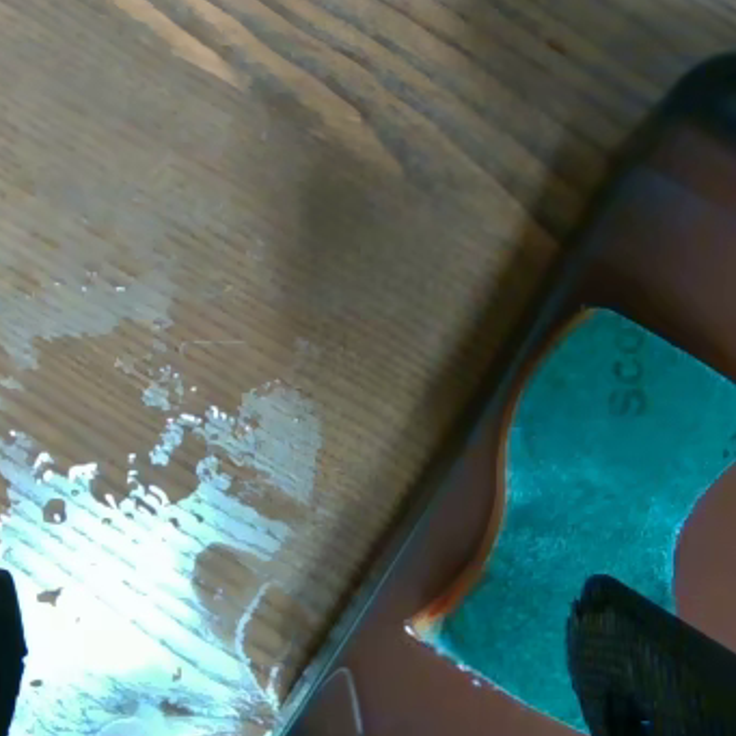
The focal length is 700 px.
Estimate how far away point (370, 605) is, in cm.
23.8
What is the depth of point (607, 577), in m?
0.20
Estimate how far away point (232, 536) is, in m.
0.24
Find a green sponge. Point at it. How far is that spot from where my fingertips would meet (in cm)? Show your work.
Where the fingertips would meet: at (290, 611), depth ~ 9.5 cm
Green sponge: at (633, 426), depth ~ 20.6 cm
Ahead = object depth - fingertip depth = 20.6 - 9.5 = 11.1 cm
Right of the fingertips ~ 10.0 cm
Down from the fingertips ~ -1.5 cm
Distance = sqrt(ahead**2 + right**2 + down**2) = sqrt(11.1**2 + 10.0**2 + (-1.5)**2) = 15.0 cm
